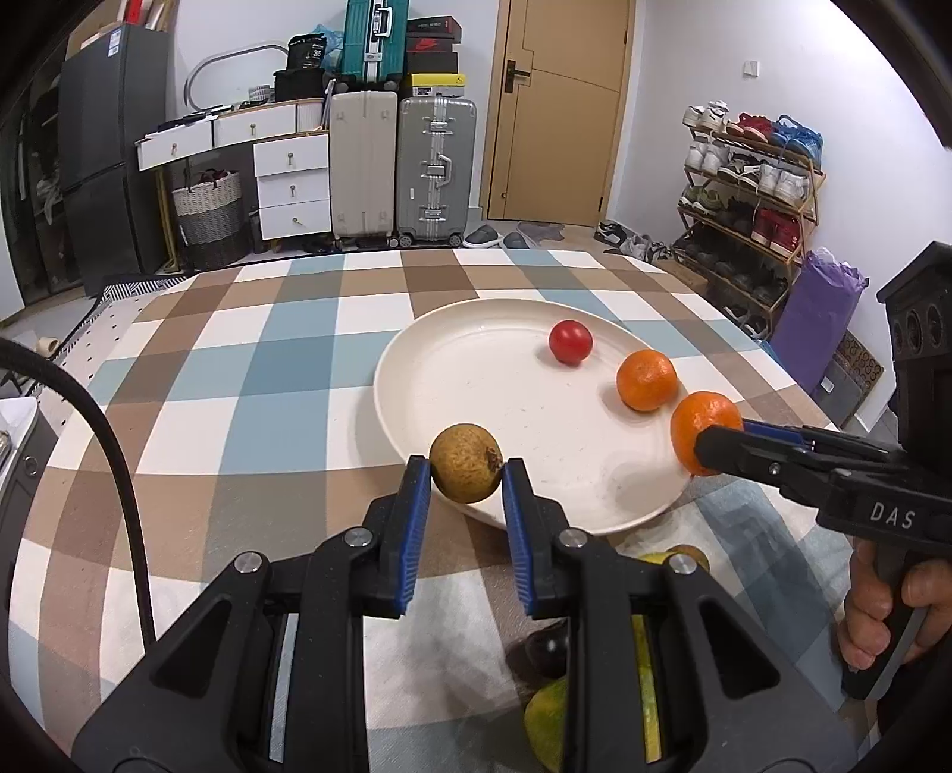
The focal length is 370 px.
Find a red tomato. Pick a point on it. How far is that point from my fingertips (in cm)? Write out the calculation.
Where the fingertips would meet: pixel (465, 469), depth ≈ 13.1 cm
Red tomato: pixel (570, 341), depth ≈ 28.4 cm
Ahead = object depth - fingertip depth = 28.4 - 13.1 = 15.3 cm
Right of the fingertips ≈ 8.3 cm
Down from the fingertips ≈ -6.1 cm
Distance = √(ahead² + right² + down²) = √(15.3² + 8.3² + (-6.1)²) = 18.4 cm
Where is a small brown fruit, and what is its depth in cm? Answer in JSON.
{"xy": [466, 462], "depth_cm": 12.0}
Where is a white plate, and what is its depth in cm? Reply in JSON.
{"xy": [453, 381], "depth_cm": 26.8}
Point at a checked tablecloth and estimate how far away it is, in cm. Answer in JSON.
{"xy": [238, 417], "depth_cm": 22.4}
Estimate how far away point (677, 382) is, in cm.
23.9
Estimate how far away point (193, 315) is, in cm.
32.0
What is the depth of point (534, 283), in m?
0.431
